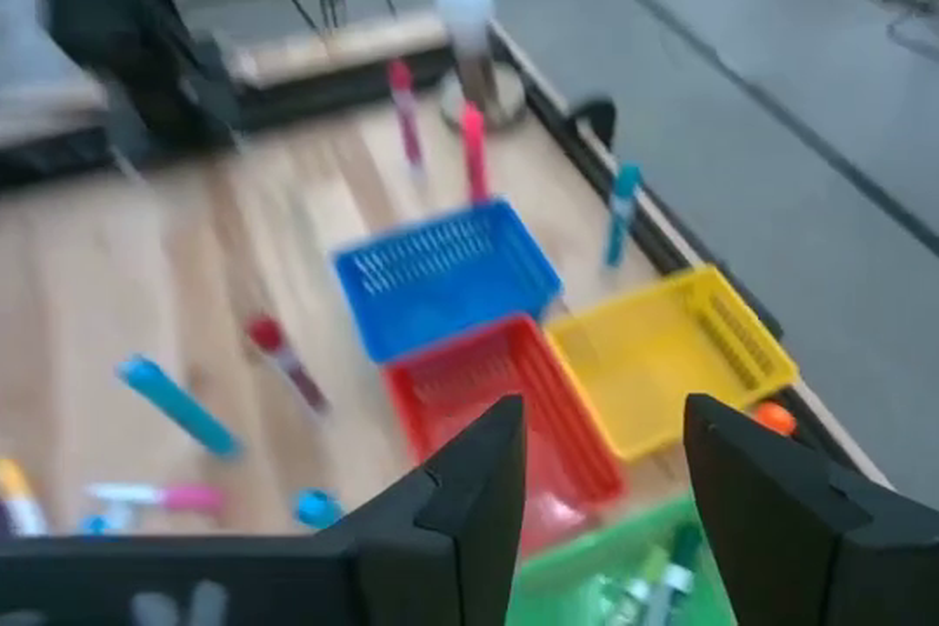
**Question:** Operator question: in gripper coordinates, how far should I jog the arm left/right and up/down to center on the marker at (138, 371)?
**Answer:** left 24.1 cm / down 8.2 cm

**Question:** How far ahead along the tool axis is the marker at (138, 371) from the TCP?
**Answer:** 18.3 cm

